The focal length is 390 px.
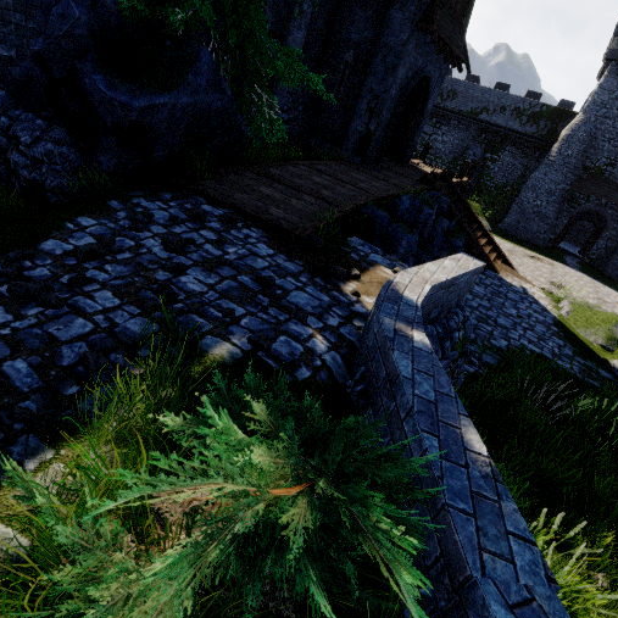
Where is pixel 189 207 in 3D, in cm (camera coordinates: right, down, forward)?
(-208, -174, 662)

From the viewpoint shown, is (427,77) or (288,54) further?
(427,77)

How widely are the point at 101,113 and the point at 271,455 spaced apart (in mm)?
6275

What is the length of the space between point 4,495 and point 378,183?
43.6 feet

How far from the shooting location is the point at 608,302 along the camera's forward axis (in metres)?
25.2

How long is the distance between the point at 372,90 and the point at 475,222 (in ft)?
25.5

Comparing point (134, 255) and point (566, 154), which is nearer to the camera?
point (134, 255)

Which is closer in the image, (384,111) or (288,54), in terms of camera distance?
(288,54)

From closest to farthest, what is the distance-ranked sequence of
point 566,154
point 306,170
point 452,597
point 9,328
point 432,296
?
point 452,597, point 9,328, point 432,296, point 306,170, point 566,154

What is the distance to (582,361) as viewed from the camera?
1133cm

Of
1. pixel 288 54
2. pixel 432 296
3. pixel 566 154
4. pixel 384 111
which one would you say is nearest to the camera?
pixel 432 296

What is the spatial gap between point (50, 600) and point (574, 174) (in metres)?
40.9

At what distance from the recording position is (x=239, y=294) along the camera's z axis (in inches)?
186

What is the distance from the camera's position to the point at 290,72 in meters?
6.99

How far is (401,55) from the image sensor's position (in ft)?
46.7

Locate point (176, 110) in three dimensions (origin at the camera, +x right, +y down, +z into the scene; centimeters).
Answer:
(-216, -321, 619)

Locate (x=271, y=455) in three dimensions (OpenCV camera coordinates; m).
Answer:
(-0.16, 0.59, 1.57)

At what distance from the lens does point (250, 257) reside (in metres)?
5.69

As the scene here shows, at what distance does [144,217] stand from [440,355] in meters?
4.96

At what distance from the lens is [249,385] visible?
7.46 feet

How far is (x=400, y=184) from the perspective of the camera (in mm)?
14675

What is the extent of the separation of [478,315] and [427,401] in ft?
31.8

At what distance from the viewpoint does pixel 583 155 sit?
3302 centimetres
